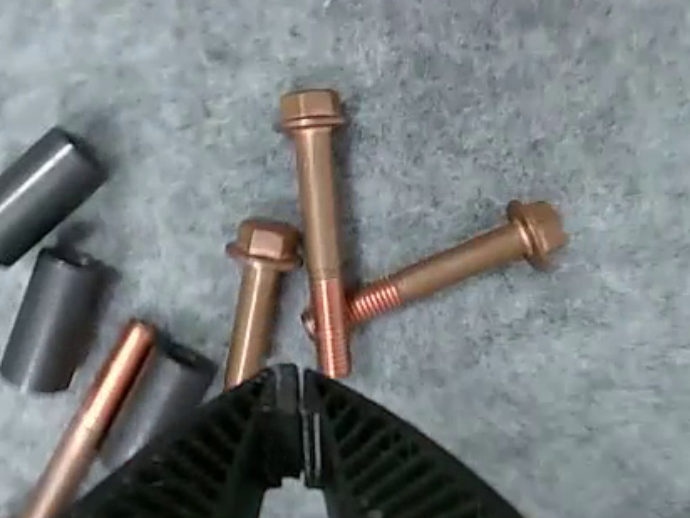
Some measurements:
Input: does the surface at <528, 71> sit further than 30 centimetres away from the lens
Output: No.
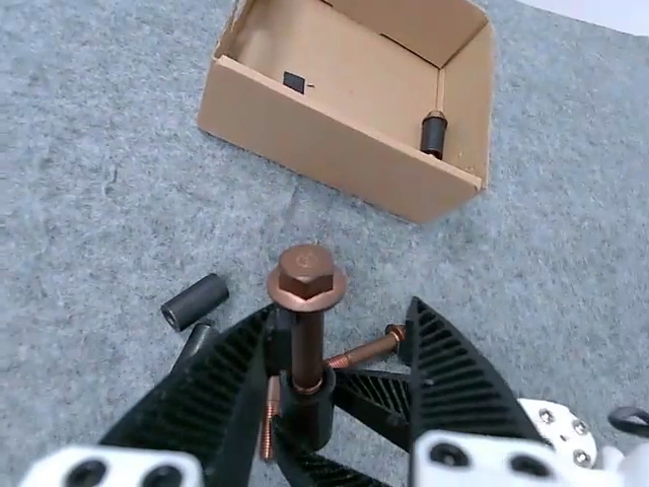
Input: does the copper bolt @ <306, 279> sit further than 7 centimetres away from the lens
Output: Yes.
